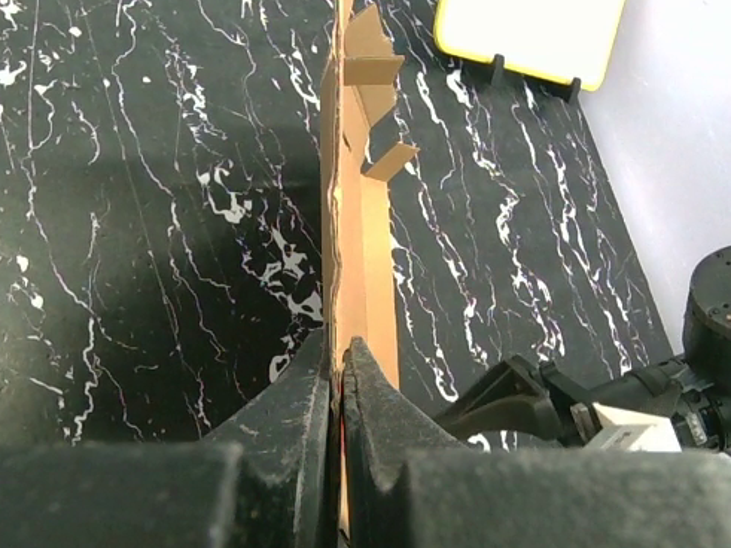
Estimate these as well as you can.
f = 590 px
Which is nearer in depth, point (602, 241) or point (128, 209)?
point (128, 209)
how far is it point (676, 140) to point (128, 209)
roughly 65.3 centimeters
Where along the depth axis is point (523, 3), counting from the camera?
roughly 58.4 centimeters
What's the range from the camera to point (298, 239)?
roughly 41.6 centimeters
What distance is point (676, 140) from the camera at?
roughly 71.9 centimeters
